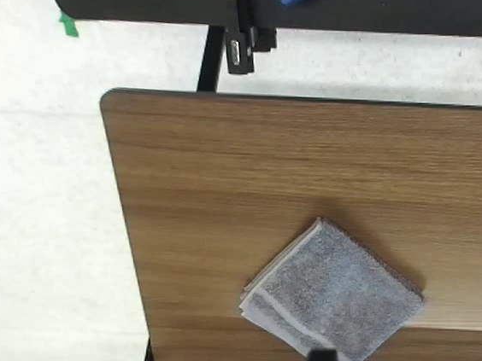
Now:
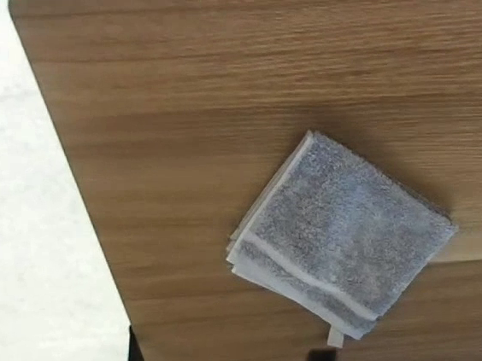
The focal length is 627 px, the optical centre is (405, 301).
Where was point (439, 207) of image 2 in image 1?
[414, 286]
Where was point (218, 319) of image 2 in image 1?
[224, 350]
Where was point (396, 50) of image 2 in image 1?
[393, 168]
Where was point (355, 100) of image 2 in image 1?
[358, 199]
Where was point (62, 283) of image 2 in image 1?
[73, 281]
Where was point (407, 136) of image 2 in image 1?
[395, 230]
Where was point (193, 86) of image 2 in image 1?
[232, 174]
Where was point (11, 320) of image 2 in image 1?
[20, 308]
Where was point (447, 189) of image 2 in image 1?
[421, 272]
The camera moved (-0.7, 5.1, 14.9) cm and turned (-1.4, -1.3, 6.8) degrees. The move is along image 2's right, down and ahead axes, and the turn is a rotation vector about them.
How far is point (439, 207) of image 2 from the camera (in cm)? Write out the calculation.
Match in image 1: (414, 286)
Lens distortion: small
With the camera's turn undone = (414, 286) rotated by (1.4, 1.3, -6.8) degrees = (425, 269)
Shift in y = 269 − 207 = 62 px
Pixels from centre = 269 − 301 = -32 px
Depth = (focal length × move down − pixels from centre × move ahead) / shift = (627 × 5.1 − (-32) × 14.9) / 62 = (3197.7 − (-476.8)) / 62 = 3674.5 / 62 = 59.3 cm
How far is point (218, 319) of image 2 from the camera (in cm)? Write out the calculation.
Match in image 1: (224, 350)
Lens distortion: small
With the camera's turn undone = (224, 350) rotated by (1.4, 1.3, -6.8) degrees = (246, 354)
Shift in y = 354 − 319 = 35 px
Pixels from centre = 354 − 301 = 53 px
Depth = (focal length × move down − pixels from centre × move ahead) / shift = (627 × 5.1 − 53 × 14.9) / 35 = (3197.7 − 789.7) / 35 = 2408 / 35 = 68.8 cm
